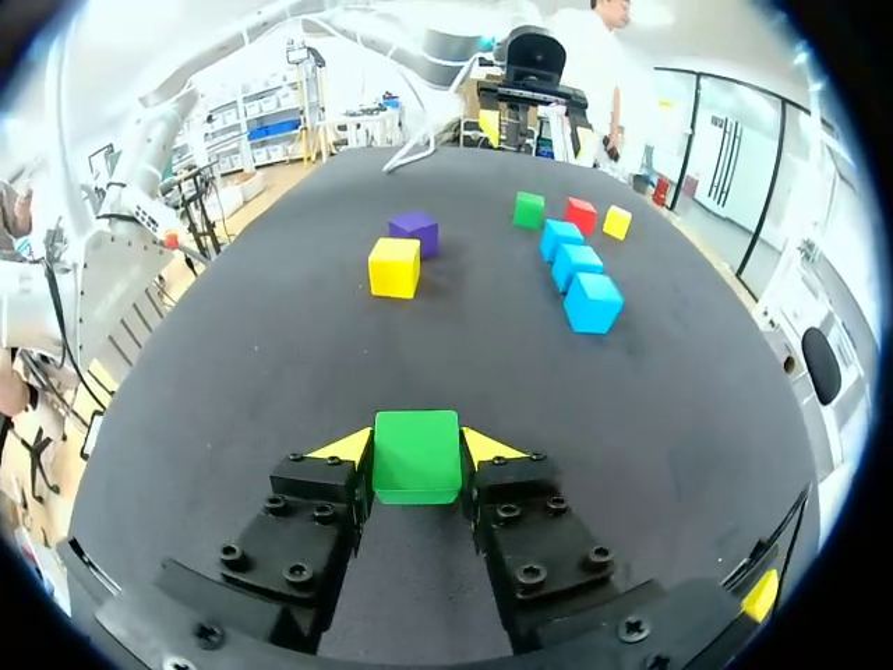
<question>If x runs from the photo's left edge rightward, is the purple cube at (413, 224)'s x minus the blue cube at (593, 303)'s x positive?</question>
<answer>No</answer>
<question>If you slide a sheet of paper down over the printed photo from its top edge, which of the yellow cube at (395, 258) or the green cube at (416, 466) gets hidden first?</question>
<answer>The yellow cube</answer>
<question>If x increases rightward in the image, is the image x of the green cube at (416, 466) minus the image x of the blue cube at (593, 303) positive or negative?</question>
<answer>Negative</answer>
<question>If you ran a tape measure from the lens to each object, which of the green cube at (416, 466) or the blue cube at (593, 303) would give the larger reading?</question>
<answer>The blue cube</answer>
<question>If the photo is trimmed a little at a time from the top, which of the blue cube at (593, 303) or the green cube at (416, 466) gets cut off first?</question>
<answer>The blue cube</answer>
